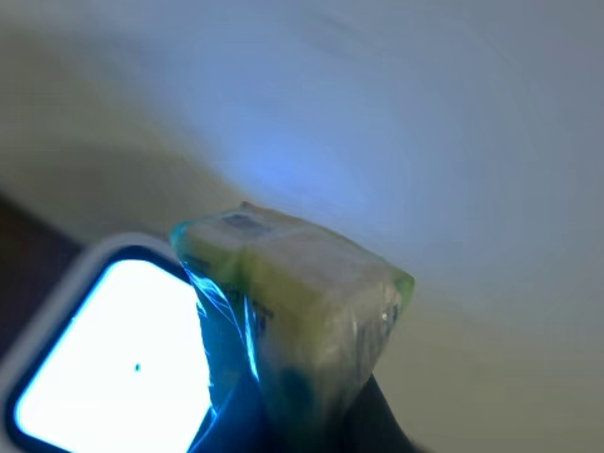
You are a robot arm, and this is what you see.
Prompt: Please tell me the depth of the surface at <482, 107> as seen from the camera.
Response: 6.0in

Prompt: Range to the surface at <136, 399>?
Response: 6.4in

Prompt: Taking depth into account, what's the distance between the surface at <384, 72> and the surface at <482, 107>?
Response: 1.5in

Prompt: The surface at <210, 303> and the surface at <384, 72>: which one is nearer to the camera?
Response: the surface at <210, 303>

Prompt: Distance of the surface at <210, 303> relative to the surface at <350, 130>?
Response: 4.1in

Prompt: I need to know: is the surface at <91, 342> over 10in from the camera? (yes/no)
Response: no

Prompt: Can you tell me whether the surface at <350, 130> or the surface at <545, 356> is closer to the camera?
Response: the surface at <350, 130>

